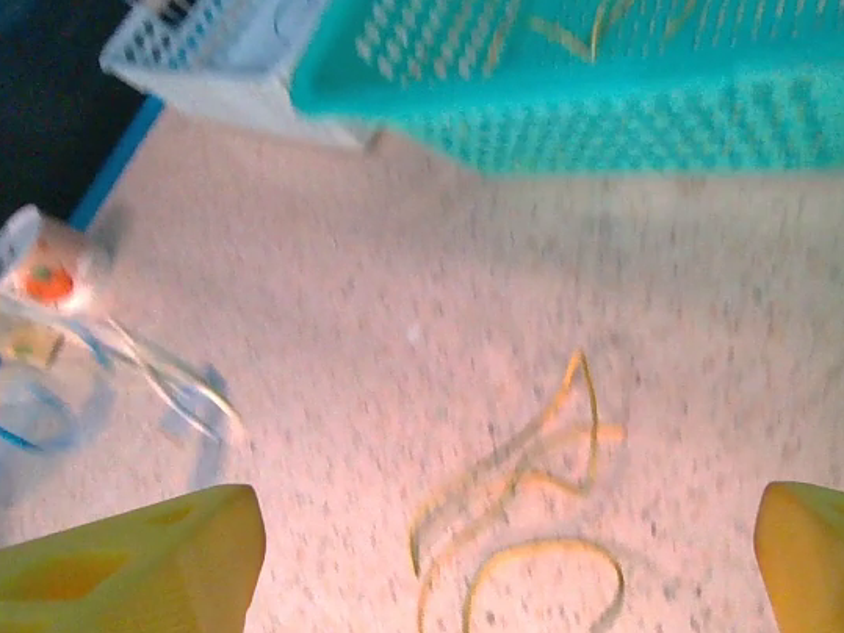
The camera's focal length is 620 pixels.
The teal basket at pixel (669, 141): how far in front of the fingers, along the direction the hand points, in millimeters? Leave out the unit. 169
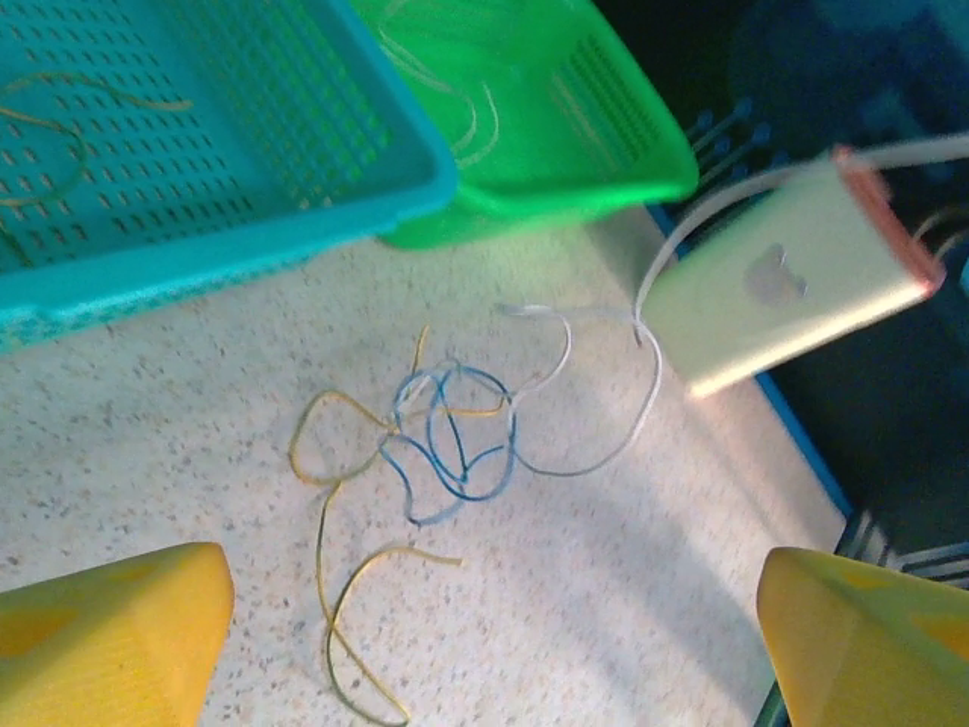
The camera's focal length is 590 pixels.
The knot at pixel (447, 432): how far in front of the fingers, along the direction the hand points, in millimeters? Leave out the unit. 232
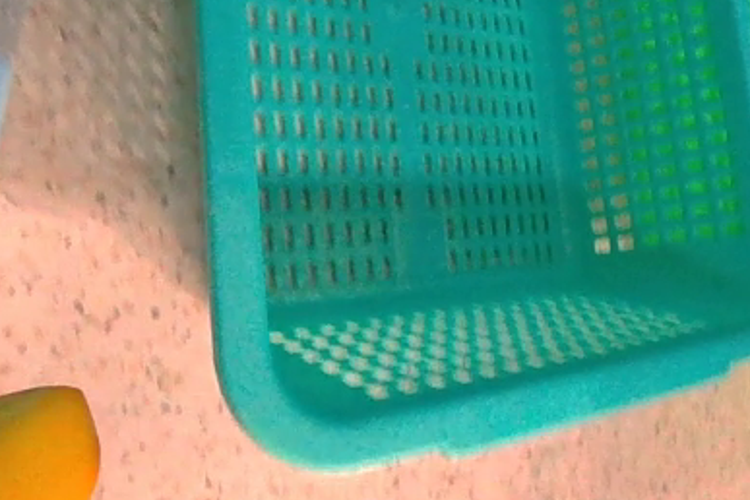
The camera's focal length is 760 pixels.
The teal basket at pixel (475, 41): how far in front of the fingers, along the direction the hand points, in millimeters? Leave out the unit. 299
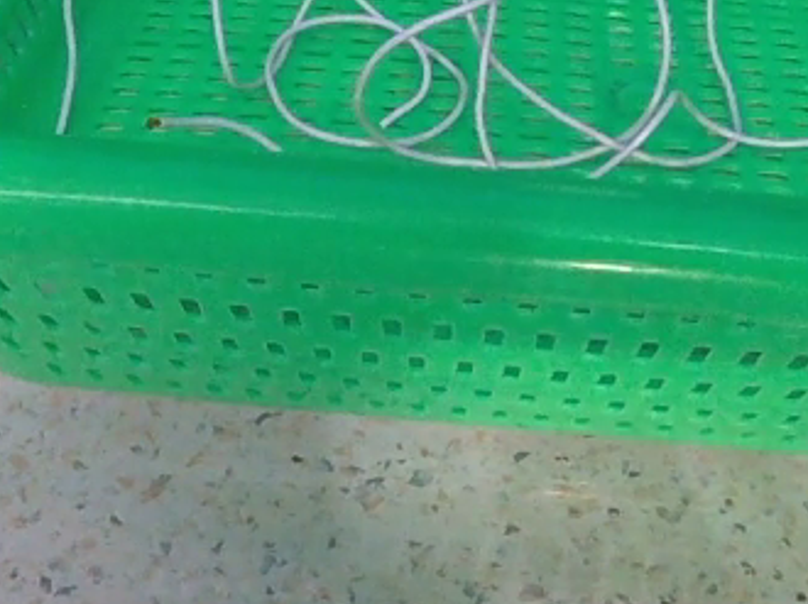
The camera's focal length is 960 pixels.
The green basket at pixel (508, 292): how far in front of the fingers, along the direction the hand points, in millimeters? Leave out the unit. 18
